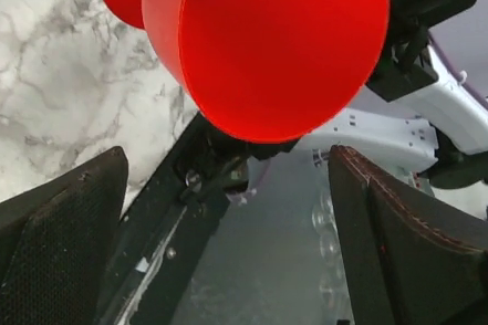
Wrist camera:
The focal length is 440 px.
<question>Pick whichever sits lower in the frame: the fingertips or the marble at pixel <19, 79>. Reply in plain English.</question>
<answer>In the frame, the fingertips appear lower than the marble at pixel <19, 79>.</answer>
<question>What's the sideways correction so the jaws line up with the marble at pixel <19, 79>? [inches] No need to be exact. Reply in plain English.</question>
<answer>To be in line with the marble at pixel <19, 79>, the fingertips should slide 8 inches to the left.</answer>
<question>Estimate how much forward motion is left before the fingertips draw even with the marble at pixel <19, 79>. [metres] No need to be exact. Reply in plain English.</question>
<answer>In the pointing direction, the distance still to close between the jaws and the marble at pixel <19, 79> is 0.19 metres.</answer>
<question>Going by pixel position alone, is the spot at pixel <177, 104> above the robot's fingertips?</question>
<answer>Yes.</answer>
